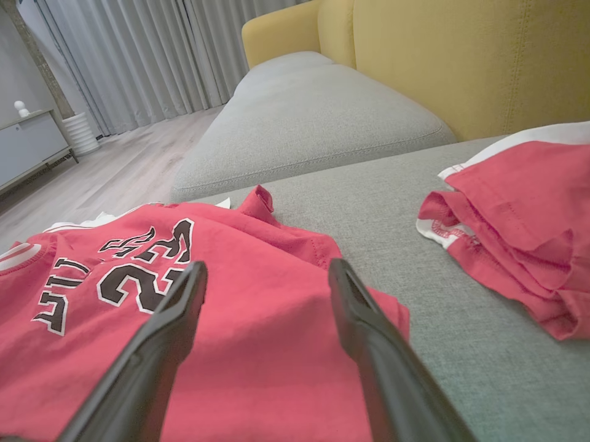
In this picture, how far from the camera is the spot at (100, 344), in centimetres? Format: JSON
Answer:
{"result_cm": 17.9}
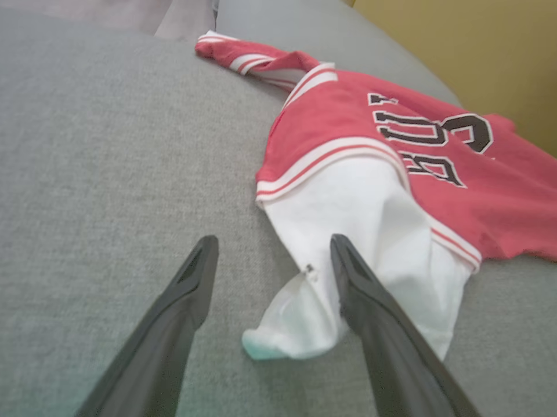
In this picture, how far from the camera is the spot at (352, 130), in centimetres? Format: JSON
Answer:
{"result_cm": 14.5}
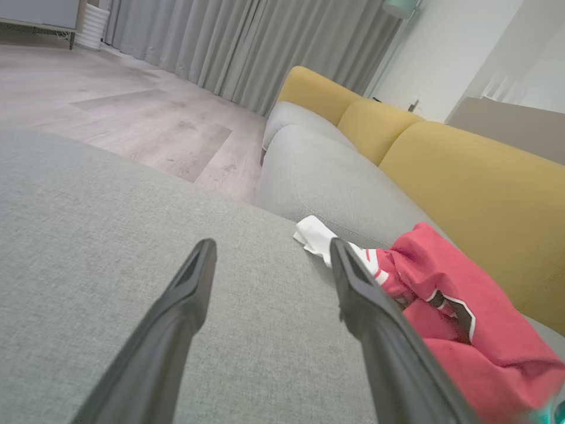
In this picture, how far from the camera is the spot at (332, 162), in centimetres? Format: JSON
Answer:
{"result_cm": 98.7}
